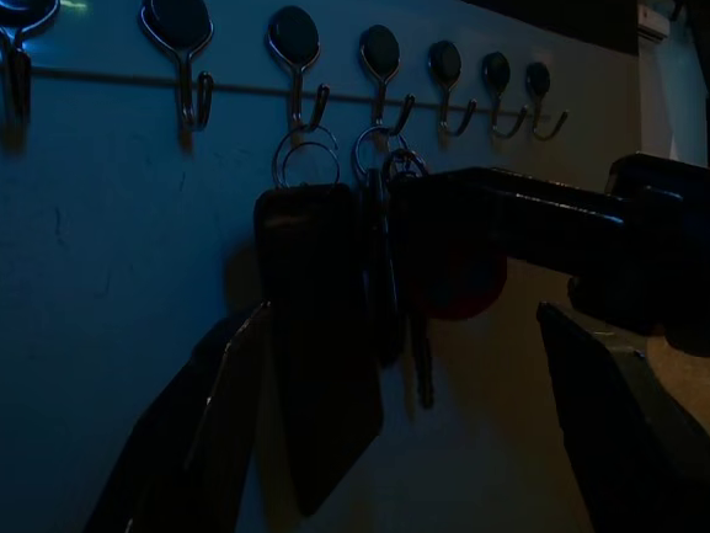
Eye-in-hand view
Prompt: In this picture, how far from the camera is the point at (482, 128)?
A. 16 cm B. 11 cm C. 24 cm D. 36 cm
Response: C. 24 cm

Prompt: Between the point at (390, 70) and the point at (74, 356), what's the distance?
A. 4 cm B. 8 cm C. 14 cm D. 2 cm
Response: C. 14 cm

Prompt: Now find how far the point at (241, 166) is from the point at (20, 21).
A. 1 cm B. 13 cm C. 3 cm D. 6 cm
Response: D. 6 cm

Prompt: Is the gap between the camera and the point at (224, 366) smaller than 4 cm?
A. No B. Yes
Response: A. No

